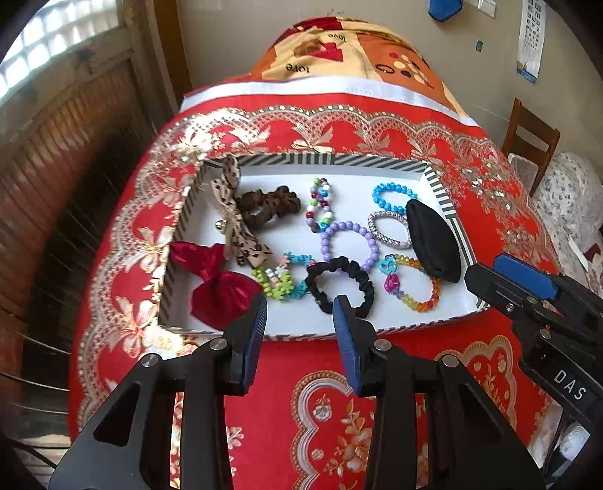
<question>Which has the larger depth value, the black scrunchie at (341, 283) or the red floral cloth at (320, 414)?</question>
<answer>The black scrunchie.</answer>
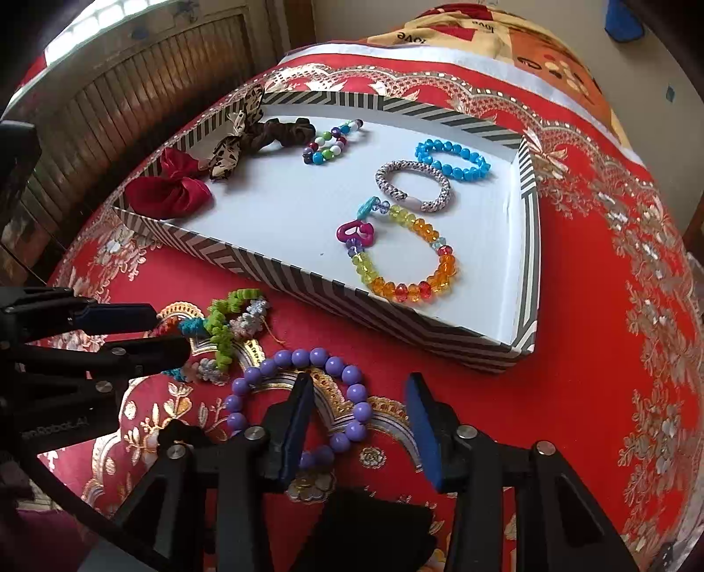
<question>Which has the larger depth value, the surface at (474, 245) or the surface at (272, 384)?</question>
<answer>The surface at (474, 245).</answer>
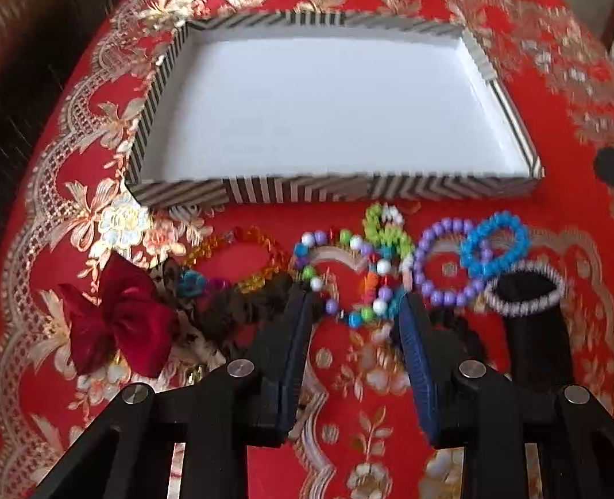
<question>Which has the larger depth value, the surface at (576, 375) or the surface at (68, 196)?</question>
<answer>The surface at (68, 196).</answer>
